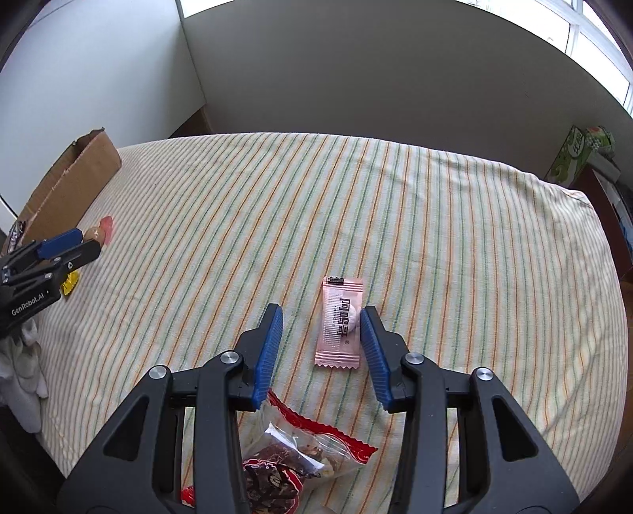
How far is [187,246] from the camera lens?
157 mm

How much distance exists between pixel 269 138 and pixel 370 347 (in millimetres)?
201

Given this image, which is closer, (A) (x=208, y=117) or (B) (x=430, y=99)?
(B) (x=430, y=99)

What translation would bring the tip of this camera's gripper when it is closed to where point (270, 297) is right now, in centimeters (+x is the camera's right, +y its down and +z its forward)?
(-2.8, -1.0, 0.5)

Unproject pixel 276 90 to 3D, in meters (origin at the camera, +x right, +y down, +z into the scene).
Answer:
(-0.111, -0.429, 0.549)

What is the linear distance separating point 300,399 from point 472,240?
5.60 inches

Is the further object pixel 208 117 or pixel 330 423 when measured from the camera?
pixel 208 117

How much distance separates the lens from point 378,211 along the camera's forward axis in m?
0.159

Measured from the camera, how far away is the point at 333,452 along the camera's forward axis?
0.240ft

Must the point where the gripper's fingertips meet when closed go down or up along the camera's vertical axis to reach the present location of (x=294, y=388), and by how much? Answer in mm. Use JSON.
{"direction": "down", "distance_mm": 32}

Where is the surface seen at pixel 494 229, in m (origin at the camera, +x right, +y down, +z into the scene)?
(0.128, -0.015, 0.143)

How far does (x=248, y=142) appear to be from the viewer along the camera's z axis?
21.3cm

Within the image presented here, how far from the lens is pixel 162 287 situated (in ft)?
0.462

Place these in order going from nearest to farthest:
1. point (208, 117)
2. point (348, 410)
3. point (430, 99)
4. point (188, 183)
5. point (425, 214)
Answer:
point (348, 410) < point (425, 214) < point (188, 183) < point (430, 99) < point (208, 117)

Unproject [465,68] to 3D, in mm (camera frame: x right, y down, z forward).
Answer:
(339, -415, 361)

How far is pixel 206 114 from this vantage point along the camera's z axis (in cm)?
65.1

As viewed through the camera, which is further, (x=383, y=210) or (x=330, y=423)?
(x=383, y=210)

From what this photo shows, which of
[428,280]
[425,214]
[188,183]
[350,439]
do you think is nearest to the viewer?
[350,439]

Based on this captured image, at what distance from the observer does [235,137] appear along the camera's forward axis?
0.221 meters

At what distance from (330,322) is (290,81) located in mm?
622

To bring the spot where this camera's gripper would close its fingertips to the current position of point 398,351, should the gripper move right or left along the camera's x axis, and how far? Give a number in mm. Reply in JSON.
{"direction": "right", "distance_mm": 29}

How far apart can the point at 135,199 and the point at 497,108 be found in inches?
28.97

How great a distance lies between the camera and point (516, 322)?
10.7 centimetres

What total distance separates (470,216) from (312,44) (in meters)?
0.546

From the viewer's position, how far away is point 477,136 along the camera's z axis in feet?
1.630

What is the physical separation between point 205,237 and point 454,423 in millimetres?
193

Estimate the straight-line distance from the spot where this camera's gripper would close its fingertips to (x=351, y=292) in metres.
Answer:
0.022
